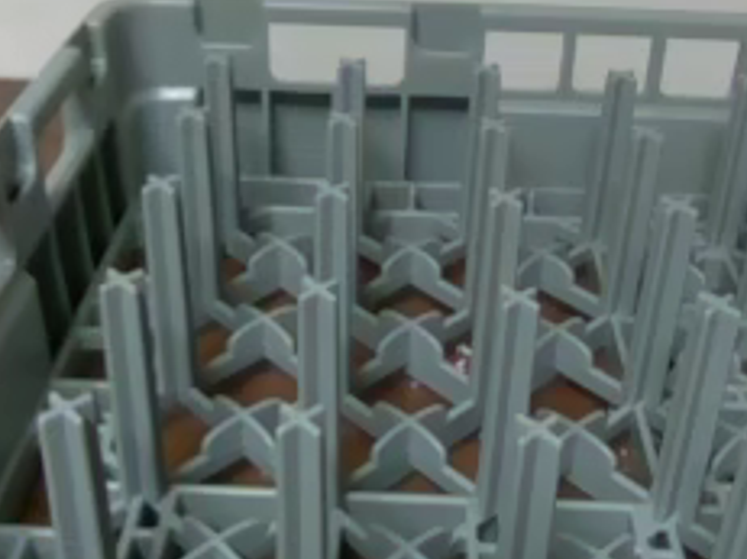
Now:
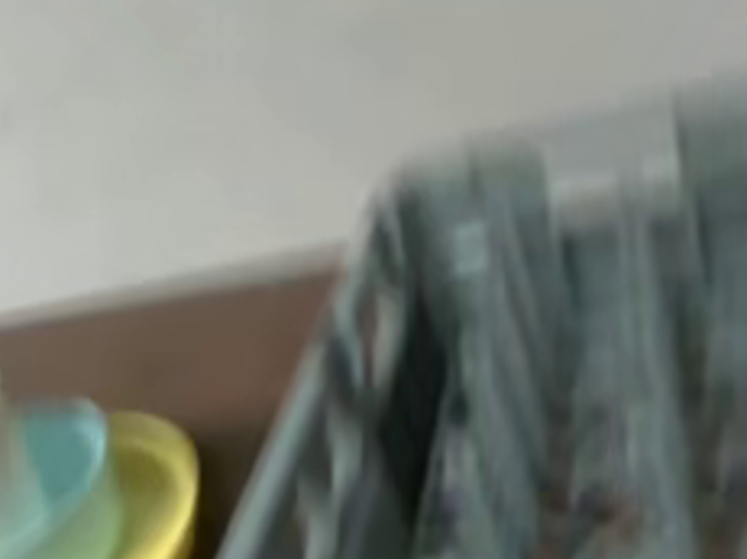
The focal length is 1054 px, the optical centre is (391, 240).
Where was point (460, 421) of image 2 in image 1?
[125, 267]
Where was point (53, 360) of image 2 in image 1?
out of view
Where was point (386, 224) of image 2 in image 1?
[91, 45]
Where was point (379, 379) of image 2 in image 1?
[49, 203]
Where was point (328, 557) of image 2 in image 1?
out of view
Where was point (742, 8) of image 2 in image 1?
out of view
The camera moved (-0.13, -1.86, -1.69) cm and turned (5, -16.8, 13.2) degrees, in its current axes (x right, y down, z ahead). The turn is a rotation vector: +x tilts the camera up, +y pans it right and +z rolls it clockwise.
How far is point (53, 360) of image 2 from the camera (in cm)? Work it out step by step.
In image 1: out of view, so can't triangulate
Depth by eye ≈ 68.1 cm
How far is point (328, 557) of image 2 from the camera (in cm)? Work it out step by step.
In image 1: out of view, so can't triangulate
Depth by eye ≈ 31.9 cm
